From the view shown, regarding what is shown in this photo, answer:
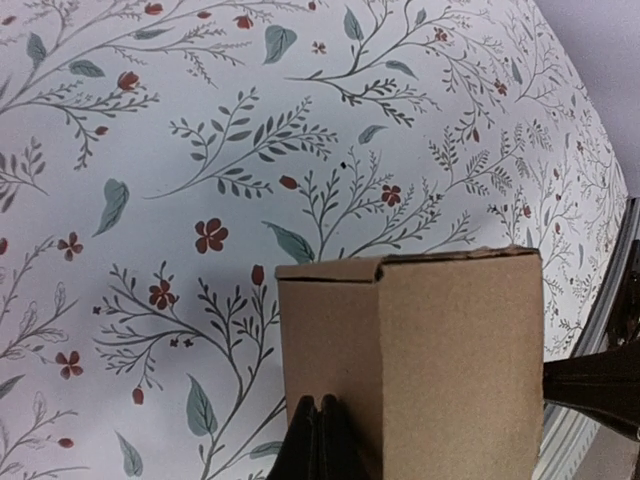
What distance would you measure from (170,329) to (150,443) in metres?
0.060

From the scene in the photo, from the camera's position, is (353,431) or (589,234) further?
(589,234)

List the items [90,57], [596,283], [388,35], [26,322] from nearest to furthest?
1. [26,322]
2. [90,57]
3. [388,35]
4. [596,283]

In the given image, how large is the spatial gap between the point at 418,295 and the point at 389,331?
1.1 centimetres

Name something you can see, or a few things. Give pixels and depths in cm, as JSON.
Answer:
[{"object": "box", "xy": [440, 370], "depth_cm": 7.5}]

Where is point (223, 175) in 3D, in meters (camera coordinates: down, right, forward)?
(-0.029, -0.046, 0.161)

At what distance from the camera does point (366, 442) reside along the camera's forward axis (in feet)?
0.233

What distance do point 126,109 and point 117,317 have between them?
0.332 ft

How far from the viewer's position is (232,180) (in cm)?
16.2

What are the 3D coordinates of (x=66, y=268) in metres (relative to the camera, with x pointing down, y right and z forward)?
(0.015, -0.114, 0.127)

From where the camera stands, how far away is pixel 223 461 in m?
0.140

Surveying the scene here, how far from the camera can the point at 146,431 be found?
0.130 metres

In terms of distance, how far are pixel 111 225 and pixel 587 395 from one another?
199 mm

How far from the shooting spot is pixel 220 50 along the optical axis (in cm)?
16.7

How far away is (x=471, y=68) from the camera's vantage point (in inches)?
9.79

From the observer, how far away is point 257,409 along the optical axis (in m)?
0.151

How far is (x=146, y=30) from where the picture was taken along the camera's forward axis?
0.499 feet

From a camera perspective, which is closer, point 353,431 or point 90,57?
point 353,431
